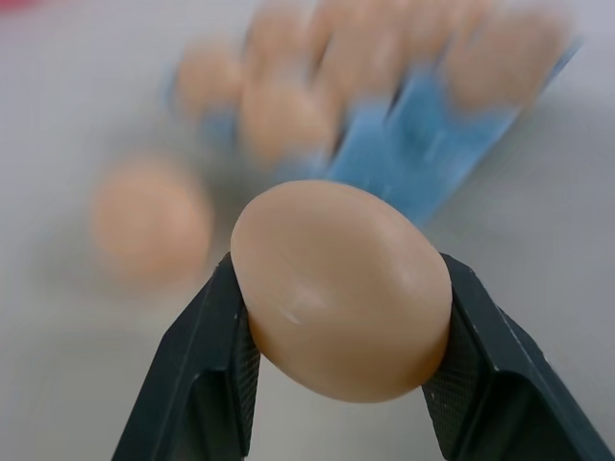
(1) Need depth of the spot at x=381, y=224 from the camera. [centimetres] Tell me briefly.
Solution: 7.1 cm or so.
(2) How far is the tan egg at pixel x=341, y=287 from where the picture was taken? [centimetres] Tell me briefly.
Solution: Approximately 6.5 cm.
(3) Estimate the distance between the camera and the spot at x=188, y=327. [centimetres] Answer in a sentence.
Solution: The spot at x=188, y=327 sits about 6.4 cm away.
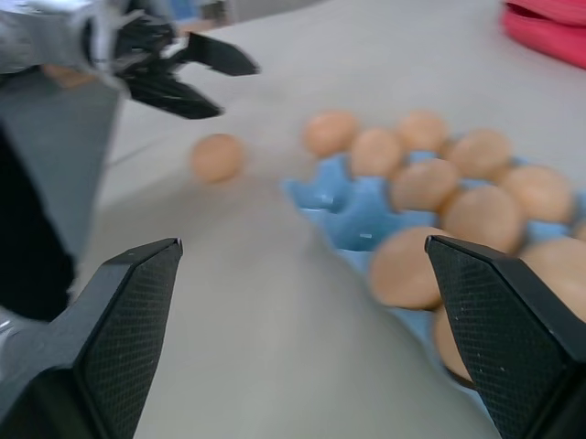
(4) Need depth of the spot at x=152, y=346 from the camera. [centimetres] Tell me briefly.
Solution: 7.9 cm or so.
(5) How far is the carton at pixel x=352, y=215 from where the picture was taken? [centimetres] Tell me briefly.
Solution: Approximately 24.4 cm.
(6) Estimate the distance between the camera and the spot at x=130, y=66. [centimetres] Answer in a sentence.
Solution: The spot at x=130, y=66 sits about 27.7 cm away.
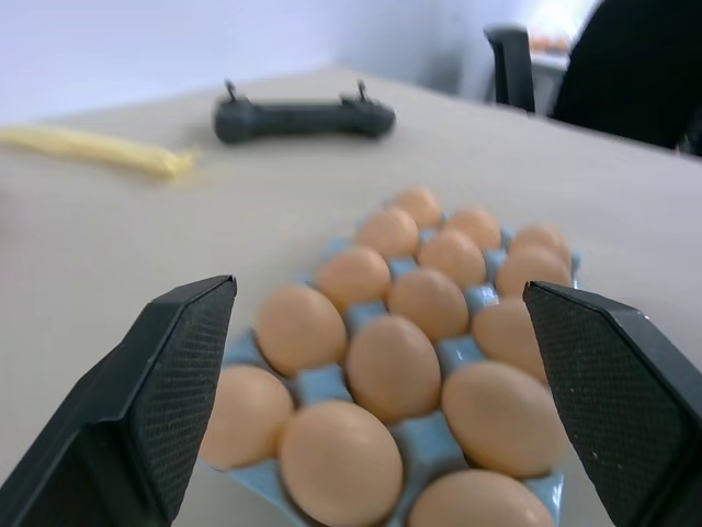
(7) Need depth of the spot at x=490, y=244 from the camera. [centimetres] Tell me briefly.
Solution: 28.0 cm or so.
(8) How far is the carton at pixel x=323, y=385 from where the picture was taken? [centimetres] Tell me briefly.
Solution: Approximately 17.4 cm.
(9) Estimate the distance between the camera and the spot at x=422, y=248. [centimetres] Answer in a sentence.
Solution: The spot at x=422, y=248 sits about 25.8 cm away.
